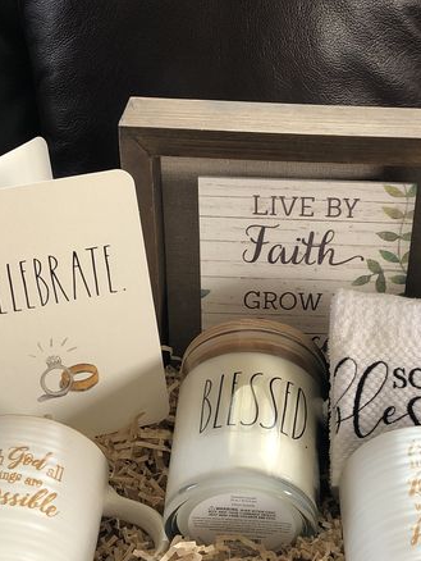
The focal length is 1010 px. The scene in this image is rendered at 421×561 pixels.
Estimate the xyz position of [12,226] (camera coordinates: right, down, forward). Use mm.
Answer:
(-137, -37, 721)

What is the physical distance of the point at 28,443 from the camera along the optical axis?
0.70 m

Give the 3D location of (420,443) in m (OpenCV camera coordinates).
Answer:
(0.14, 0.11, 0.67)

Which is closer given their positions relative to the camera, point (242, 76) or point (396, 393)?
point (396, 393)

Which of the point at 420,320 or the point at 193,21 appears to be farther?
the point at 193,21

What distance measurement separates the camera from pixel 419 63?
3.40 feet

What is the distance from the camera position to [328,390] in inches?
32.3

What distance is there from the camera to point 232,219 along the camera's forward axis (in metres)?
0.81

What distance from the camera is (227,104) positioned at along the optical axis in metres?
0.79

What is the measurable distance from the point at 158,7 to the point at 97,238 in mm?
356

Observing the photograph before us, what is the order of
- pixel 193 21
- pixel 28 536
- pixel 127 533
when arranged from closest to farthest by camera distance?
pixel 28 536
pixel 127 533
pixel 193 21

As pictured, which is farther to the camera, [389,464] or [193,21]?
[193,21]

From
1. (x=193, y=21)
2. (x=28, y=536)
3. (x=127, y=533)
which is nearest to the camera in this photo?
(x=28, y=536)

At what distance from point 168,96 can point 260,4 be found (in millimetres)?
131

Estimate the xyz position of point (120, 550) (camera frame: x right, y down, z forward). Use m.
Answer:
(-0.07, 0.20, 0.76)

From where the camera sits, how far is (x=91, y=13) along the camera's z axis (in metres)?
1.02

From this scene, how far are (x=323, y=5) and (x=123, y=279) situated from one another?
1.32 feet

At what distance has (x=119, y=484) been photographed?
799mm

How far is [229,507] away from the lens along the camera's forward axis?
0.71m

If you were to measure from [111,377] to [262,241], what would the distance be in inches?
6.3

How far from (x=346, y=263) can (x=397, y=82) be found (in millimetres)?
294

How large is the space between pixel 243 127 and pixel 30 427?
0.87ft

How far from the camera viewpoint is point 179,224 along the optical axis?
0.82 meters
